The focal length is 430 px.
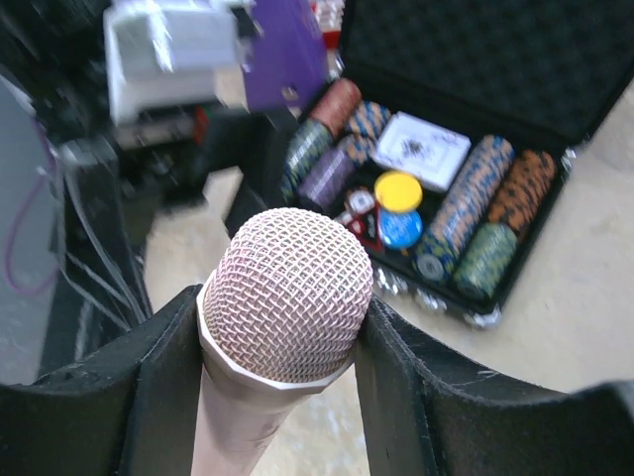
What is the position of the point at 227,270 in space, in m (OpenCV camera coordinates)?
(-0.025, 0.009, 0.118)

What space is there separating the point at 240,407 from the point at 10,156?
0.638m

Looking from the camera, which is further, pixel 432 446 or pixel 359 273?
pixel 359 273

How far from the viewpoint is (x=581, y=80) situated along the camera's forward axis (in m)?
0.438

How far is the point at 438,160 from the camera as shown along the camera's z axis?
49.3 cm

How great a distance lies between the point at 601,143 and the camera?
51.7cm

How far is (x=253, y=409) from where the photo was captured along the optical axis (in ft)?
0.416

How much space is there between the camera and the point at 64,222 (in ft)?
0.677

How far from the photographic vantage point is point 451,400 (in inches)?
2.55

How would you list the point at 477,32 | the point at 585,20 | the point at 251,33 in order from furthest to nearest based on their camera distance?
the point at 477,32, the point at 585,20, the point at 251,33

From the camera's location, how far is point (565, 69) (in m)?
0.440

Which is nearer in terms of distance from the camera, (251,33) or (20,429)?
(20,429)

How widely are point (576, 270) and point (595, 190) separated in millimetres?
100

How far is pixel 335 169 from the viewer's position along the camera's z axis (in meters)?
0.484

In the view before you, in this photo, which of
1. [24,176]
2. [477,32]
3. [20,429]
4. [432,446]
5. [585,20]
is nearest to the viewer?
[20,429]

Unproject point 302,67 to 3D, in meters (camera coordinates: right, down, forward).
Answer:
(-0.019, -0.206, 0.523)

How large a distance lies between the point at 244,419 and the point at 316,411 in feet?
1.005

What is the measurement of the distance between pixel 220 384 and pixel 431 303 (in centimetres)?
32.8

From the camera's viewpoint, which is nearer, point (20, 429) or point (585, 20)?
point (20, 429)

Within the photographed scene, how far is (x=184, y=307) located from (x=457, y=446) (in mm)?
79

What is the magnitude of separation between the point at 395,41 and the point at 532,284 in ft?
1.012

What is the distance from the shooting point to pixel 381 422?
3.98 inches

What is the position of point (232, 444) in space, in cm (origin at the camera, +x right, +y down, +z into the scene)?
(-2.9, 7.1, 14.4)
